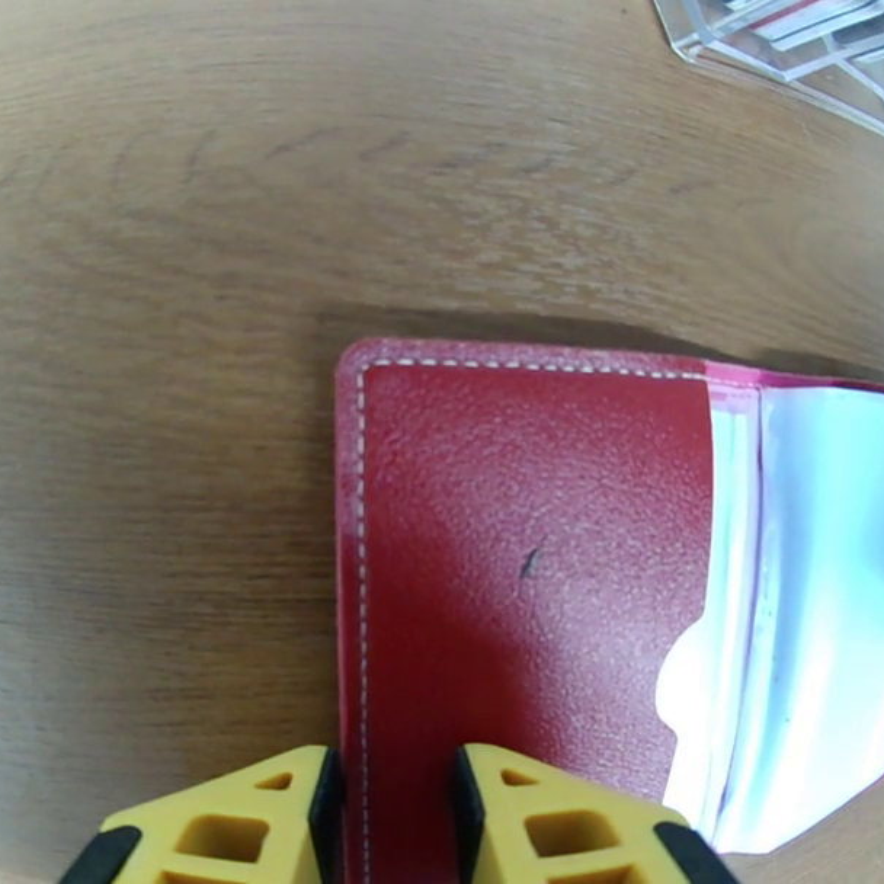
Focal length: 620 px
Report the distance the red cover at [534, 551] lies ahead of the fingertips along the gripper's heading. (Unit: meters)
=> 0.014 meters
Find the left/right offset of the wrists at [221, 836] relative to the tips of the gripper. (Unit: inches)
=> left 1.1 inches
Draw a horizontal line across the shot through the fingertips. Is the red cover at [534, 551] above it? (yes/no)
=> yes
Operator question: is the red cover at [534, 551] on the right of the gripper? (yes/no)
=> yes
